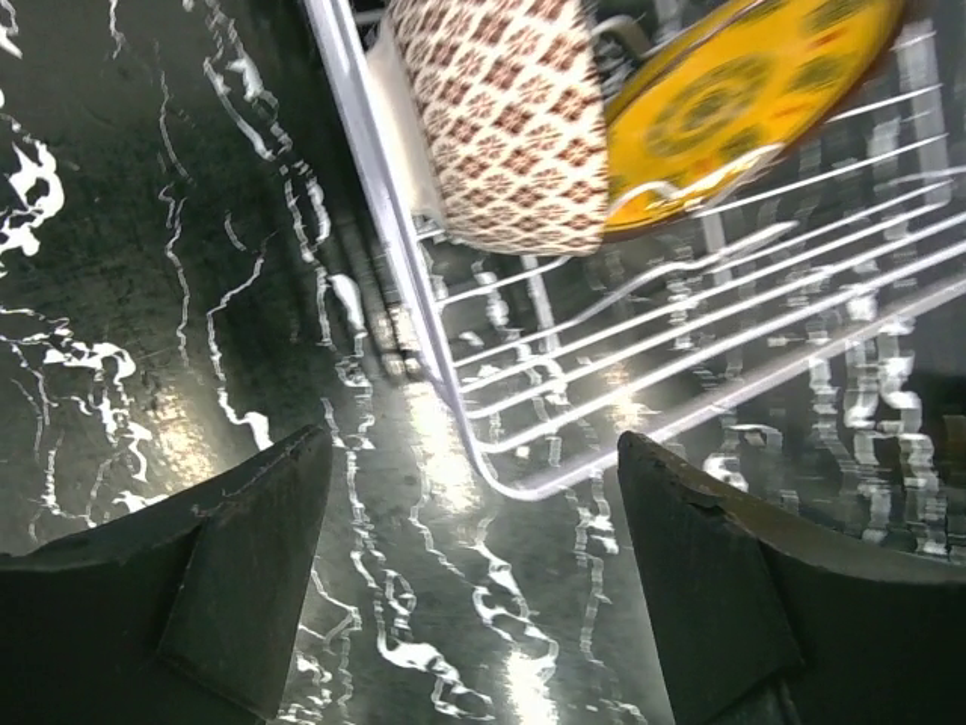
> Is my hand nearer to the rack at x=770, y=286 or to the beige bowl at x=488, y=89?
the beige bowl
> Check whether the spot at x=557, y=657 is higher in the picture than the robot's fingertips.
no
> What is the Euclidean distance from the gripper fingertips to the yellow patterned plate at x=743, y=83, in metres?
0.192 metres
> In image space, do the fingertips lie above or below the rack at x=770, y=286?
below
